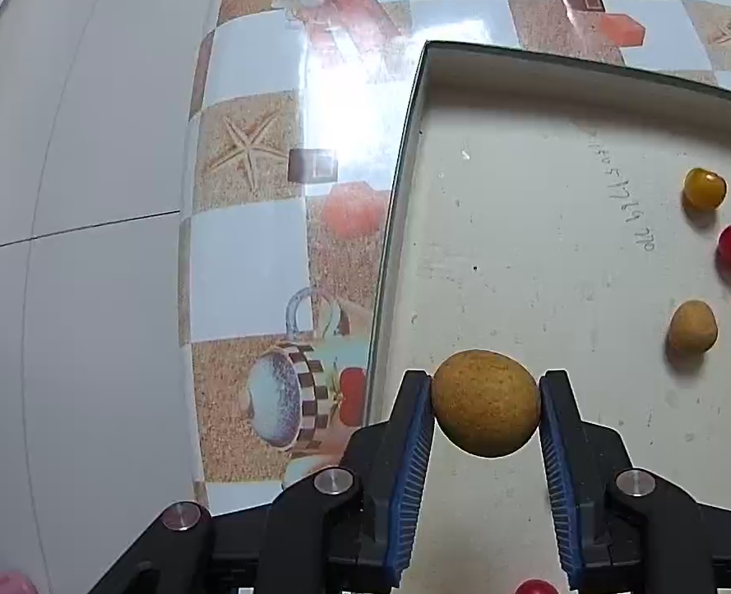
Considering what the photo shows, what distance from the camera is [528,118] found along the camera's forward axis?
9.64 inches

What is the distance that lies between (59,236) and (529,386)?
1097mm

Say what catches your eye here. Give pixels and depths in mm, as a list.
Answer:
- shallow tray (399,204): 218 mm
- round tan-brown fruit (486,400): 107 mm

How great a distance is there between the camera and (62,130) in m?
1.009

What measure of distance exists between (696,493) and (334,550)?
0.206 meters

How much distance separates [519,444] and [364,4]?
0.909 feet

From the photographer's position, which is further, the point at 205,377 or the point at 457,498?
the point at 205,377

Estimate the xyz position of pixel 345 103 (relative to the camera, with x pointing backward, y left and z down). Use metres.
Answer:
(-0.261, 0.014, -0.103)

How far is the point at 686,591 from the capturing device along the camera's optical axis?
0.163 feet

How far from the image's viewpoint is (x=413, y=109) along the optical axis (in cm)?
22.2

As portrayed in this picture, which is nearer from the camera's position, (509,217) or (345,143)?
(509,217)

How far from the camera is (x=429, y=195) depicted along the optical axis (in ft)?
0.798

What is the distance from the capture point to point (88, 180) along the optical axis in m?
0.963

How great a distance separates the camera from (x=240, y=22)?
0.283 meters

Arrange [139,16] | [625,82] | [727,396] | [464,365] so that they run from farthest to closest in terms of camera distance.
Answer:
[139,16] > [625,82] > [727,396] > [464,365]

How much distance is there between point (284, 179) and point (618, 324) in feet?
0.589

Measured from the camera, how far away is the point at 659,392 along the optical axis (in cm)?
20.5

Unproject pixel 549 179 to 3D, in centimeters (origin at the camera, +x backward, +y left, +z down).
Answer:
(-23.6, -9.1, -5.9)
